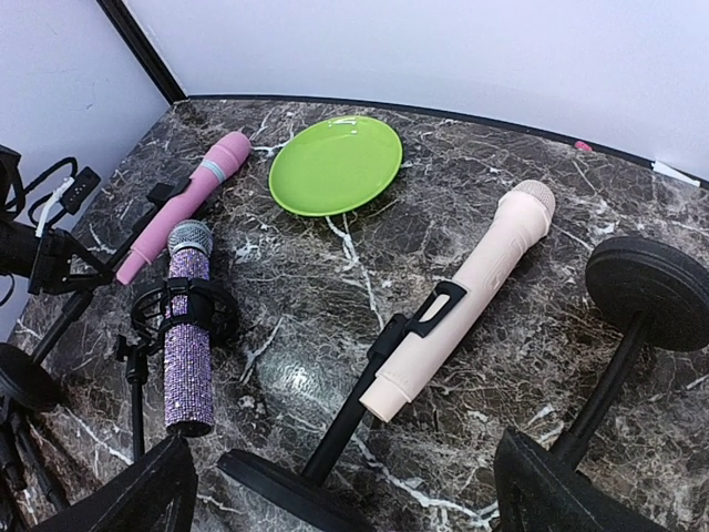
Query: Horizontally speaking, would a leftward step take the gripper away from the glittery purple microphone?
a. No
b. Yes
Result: a
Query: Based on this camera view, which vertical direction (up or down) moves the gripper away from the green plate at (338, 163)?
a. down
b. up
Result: a
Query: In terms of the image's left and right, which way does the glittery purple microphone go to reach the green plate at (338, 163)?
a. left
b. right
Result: b
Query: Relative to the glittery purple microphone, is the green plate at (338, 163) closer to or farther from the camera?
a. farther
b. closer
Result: a
